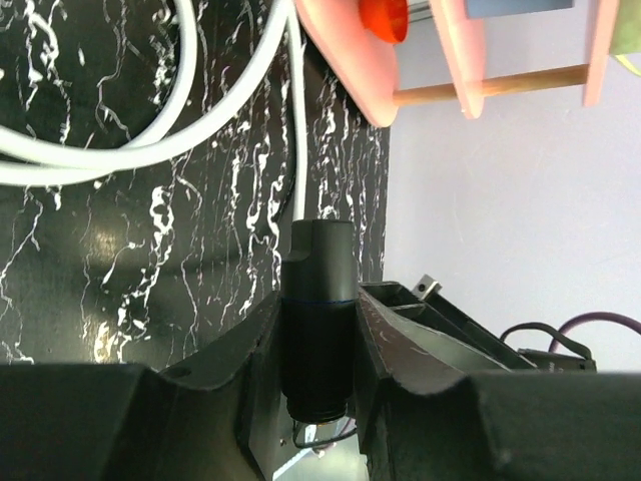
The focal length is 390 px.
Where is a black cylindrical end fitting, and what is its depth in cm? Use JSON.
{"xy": [318, 268], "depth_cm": 11.7}
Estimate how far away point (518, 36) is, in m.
0.772
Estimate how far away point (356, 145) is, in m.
0.705
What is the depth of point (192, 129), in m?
0.278
